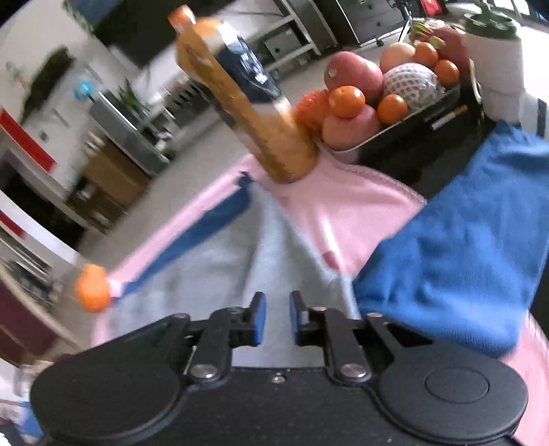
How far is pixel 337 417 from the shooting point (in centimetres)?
4.1

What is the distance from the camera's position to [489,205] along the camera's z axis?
187 mm

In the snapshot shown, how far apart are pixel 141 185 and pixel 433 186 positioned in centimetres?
226.9

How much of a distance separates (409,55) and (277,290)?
1.220 ft

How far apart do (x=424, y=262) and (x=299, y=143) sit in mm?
225

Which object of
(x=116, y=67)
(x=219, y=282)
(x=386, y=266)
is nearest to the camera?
(x=386, y=266)

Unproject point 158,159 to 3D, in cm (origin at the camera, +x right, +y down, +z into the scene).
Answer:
(-107.8, -69.1, 201.3)

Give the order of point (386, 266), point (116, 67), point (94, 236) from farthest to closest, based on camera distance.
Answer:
point (94, 236), point (116, 67), point (386, 266)

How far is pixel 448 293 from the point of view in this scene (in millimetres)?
167

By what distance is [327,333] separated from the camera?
7.8 centimetres

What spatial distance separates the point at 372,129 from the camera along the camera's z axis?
27.6 cm

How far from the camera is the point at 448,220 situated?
0.202 metres

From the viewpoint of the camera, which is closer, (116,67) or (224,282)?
(224,282)

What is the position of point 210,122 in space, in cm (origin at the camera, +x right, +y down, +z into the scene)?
(-60.5, -100.1, 201.2)

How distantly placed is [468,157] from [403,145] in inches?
3.51

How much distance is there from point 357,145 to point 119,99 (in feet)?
7.366

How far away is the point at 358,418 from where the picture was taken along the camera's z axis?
4.0cm

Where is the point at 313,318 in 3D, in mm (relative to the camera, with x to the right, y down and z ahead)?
(13, 33, 99)

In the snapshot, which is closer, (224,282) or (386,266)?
(386,266)

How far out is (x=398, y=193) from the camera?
257 millimetres

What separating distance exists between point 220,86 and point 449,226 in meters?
0.284

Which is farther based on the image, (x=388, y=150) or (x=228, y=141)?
(x=228, y=141)

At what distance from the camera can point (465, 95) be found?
0.252 m
